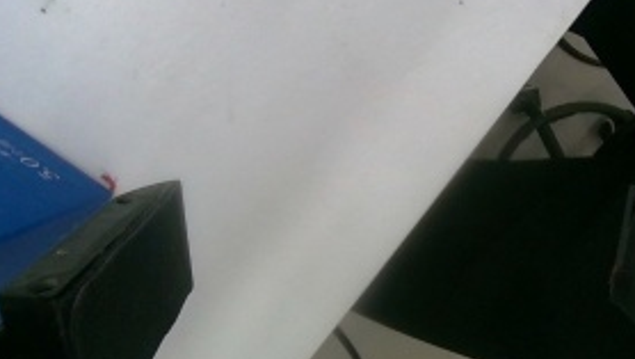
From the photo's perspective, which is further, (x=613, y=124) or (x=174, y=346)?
(x=613, y=124)

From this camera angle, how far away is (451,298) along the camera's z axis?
0.381 meters

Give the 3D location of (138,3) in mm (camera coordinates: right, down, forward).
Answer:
(-91, -90, 258)

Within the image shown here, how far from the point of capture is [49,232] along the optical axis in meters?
0.212

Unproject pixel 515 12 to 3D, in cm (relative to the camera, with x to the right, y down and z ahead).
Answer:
(10.4, -8.8, 25.3)

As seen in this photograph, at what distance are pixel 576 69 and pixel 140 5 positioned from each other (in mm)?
792

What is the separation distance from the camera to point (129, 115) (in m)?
0.267

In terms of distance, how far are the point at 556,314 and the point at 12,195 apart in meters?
0.339

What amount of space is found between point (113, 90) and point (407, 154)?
15.9 cm

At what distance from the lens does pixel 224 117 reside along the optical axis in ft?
0.871

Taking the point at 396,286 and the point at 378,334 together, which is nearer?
the point at 396,286

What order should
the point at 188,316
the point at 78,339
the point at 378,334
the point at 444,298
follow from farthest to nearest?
the point at 378,334
the point at 444,298
the point at 188,316
the point at 78,339

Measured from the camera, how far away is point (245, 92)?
0.863 ft

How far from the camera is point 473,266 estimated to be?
1.227 feet

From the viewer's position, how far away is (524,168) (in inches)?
15.99

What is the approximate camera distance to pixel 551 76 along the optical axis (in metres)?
0.831

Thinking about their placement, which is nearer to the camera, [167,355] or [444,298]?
[167,355]

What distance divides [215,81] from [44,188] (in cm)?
9.5

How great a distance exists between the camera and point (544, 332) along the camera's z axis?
0.353 meters

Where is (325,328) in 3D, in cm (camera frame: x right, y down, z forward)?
(0.5, 8.4, 28.1)

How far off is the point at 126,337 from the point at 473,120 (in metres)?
0.224

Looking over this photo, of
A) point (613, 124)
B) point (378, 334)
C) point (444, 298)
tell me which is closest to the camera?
point (444, 298)

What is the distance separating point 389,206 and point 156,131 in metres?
0.131
